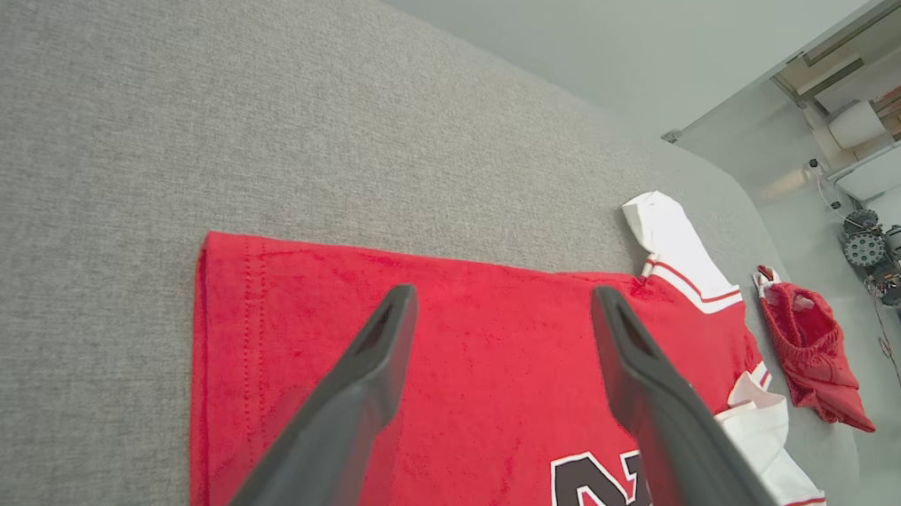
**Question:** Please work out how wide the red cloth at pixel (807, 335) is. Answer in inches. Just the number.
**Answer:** 2.5

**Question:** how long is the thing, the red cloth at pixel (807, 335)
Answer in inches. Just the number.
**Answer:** 6.3

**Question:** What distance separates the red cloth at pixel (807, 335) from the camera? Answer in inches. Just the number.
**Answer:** 17.2

